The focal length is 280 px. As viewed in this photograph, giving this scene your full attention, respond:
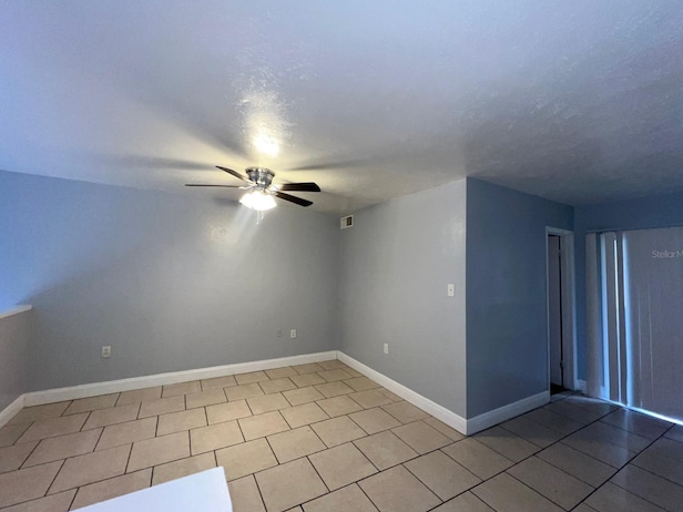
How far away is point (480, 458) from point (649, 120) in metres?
2.58

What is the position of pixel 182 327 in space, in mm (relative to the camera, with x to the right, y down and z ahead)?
(-2017, 906, 3585)

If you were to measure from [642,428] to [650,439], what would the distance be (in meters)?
0.24

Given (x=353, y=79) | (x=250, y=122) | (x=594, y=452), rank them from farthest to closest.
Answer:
(x=594, y=452) → (x=250, y=122) → (x=353, y=79)

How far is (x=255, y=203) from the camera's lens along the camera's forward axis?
2.56m

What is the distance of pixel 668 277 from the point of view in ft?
9.98

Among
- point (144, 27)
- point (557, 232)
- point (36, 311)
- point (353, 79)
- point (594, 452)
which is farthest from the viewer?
point (557, 232)

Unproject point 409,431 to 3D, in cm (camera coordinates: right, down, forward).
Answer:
(63, 162, 262)

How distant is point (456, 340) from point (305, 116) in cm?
235

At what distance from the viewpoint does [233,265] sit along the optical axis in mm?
3908

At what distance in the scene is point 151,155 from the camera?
2325 millimetres

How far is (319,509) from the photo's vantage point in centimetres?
175

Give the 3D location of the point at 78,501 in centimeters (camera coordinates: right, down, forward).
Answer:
(-163, 152, 176)

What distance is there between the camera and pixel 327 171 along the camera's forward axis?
2.63 meters

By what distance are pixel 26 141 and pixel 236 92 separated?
195cm

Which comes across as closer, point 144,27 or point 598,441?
point 144,27

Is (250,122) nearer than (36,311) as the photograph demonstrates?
Yes

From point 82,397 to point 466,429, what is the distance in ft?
13.1

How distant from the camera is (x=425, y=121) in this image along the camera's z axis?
1.71m

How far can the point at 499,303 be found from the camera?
2.89m

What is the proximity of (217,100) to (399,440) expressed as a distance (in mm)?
2886

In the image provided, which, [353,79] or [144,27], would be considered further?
[353,79]

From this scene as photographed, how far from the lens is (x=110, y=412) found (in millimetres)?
2803
